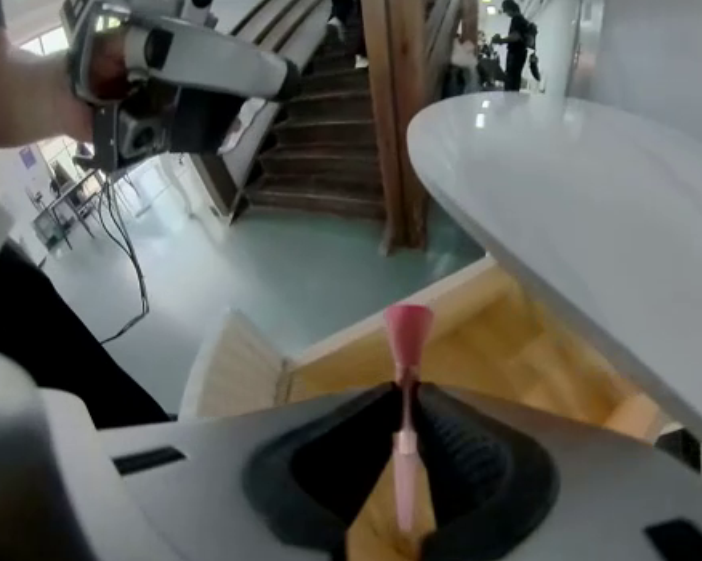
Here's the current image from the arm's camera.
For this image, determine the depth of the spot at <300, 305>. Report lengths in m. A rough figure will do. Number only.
1.2
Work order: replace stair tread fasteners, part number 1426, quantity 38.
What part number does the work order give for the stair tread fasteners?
1426
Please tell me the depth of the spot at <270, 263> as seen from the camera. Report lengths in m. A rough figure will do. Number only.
1.4
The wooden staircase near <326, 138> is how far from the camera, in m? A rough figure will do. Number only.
1.5
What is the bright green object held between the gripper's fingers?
It's pink, not green: a slim object with a flared top.
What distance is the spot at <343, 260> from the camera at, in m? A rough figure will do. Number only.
1.3
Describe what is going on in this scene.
A gripper with black fingers is holding a slim pink object with a flared top, near a white rounded surface and what looks like a wooden drawer or box below it. Behind it are a pale greenish floor, a dark staircase and a few people in the background. At the upper left, a hand holds a grey and black device with cables hanging from it.
